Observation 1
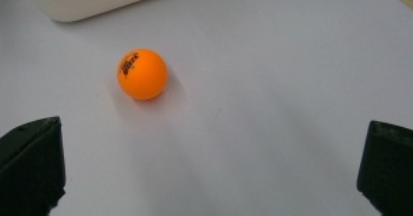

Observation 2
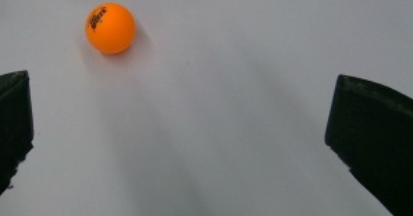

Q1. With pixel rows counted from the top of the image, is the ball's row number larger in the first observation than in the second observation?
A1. Yes.

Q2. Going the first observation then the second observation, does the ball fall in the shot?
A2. No.

